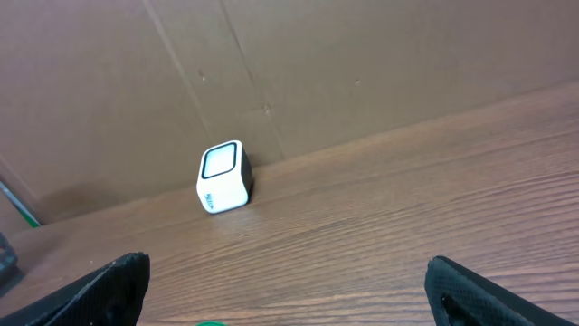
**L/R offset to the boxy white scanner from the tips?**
left by 11.0 cm

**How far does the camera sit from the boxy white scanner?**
52.4 cm

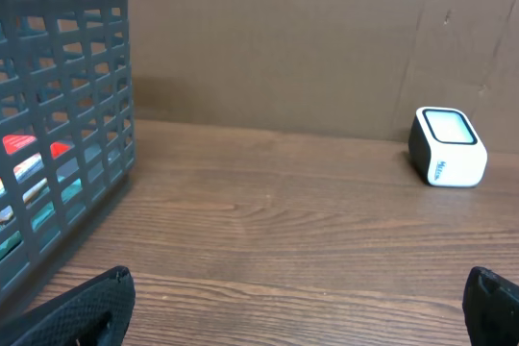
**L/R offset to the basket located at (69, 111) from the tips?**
left by 19.4 cm

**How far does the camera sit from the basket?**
26.7 cm

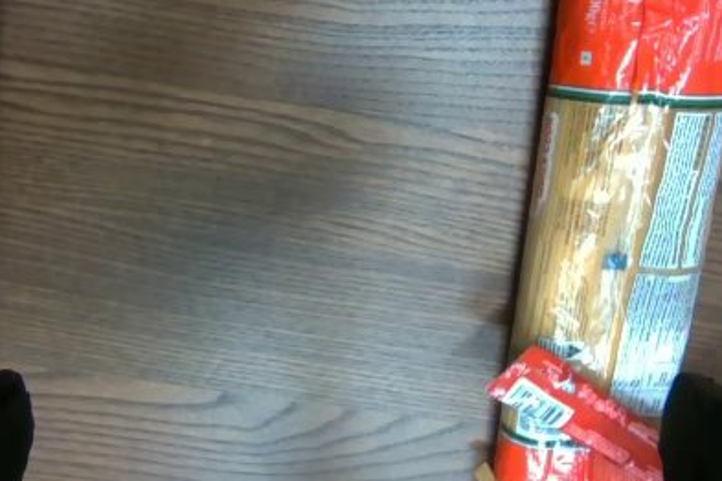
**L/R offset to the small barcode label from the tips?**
right by 10.2 cm

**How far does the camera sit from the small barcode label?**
30.1 cm

